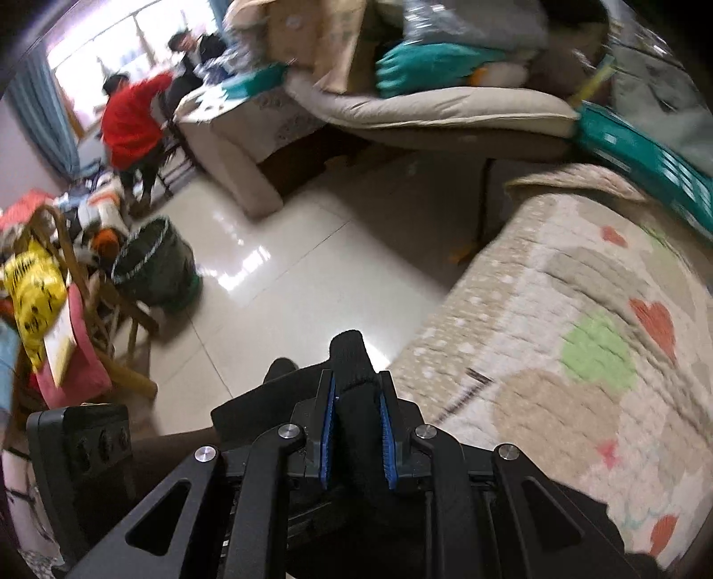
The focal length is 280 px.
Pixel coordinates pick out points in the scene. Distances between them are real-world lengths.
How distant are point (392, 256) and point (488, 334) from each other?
0.534 m

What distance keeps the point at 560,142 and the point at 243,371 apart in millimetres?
815

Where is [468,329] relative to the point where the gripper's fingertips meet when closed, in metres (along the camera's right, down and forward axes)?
(0.109, -0.015, 0.113)

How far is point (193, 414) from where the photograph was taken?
1.968 ft

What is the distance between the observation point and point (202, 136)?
79.9 centimetres

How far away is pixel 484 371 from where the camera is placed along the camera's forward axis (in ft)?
0.683

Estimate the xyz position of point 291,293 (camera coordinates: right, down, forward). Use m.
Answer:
(-0.168, -0.035, 0.743)

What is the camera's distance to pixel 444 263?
2.252ft

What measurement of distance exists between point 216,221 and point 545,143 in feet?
3.871

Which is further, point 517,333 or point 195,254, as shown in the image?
point 195,254

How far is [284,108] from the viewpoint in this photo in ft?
2.466

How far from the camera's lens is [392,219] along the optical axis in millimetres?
814

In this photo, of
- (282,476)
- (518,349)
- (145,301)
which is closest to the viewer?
(282,476)

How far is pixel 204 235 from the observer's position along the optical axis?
1.017 meters

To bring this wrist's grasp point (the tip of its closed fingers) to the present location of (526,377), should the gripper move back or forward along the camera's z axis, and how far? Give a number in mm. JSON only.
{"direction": "forward", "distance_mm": 60}

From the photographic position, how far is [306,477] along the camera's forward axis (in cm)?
6.3

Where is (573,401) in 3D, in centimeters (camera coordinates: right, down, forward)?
(18.4, 7.9, 16.3)

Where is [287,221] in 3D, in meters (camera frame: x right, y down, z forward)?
(-0.230, -0.302, 0.922)

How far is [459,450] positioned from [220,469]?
69mm

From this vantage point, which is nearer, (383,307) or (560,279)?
(560,279)

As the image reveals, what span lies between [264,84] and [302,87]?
0.254m

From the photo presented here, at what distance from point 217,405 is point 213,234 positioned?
721mm

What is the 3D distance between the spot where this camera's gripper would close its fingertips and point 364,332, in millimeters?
506

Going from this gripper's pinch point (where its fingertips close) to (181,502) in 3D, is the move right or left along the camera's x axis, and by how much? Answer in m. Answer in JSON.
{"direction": "left", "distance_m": 0.047}

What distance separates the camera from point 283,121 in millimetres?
782

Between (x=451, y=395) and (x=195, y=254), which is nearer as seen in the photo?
(x=451, y=395)

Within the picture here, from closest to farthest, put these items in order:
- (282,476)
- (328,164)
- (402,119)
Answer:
(282,476), (402,119), (328,164)
